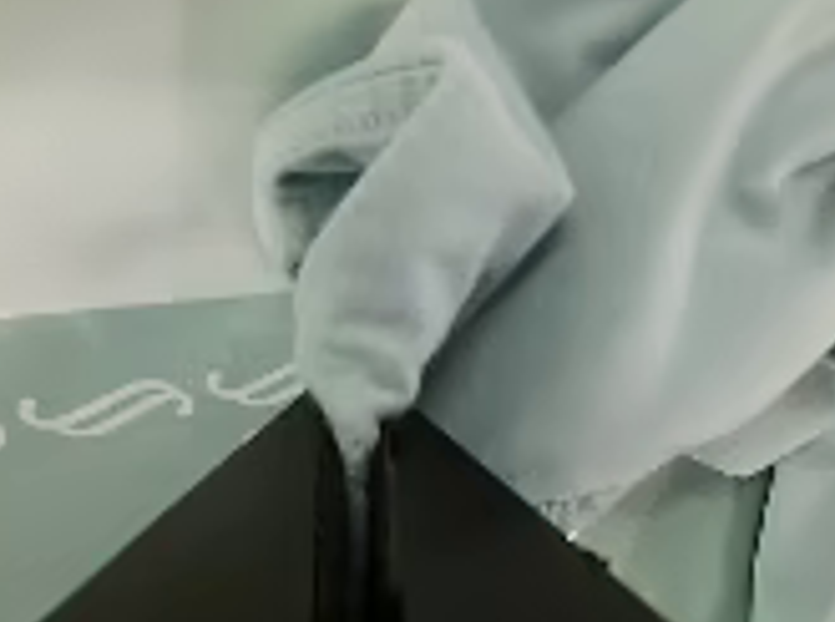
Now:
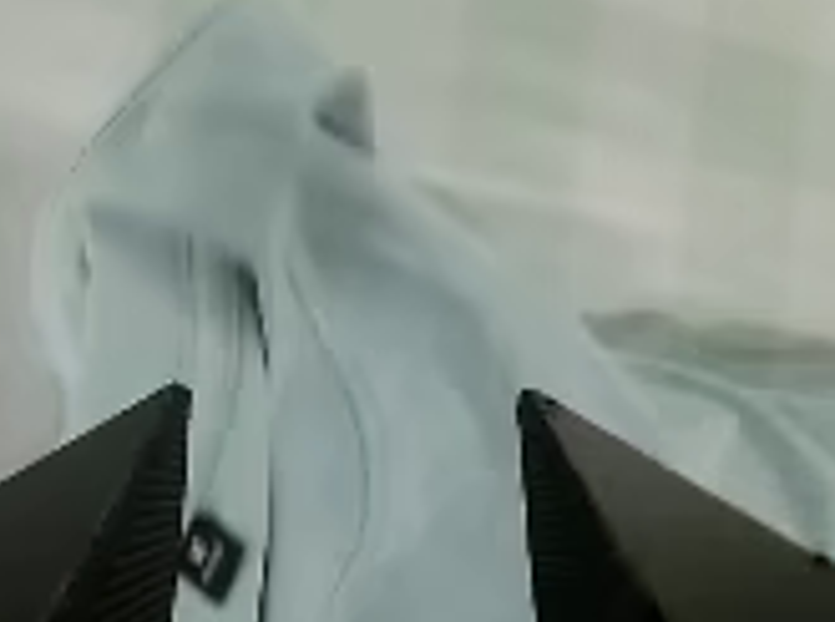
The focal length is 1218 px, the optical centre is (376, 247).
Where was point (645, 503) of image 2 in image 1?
on the gripper
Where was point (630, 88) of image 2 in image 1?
out of view
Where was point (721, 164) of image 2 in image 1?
out of view
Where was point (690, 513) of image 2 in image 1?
on the gripper
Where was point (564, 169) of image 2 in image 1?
out of view
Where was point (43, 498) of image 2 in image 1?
on the gripper
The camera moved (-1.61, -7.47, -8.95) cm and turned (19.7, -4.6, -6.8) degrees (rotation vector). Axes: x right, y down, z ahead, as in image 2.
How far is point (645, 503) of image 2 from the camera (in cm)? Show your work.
In image 1: it moves with the camera, so can't triangulate
Depth ≈ 9.1 cm
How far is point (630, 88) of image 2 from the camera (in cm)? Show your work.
In image 1: out of view, so can't triangulate
Depth ≈ 33.2 cm
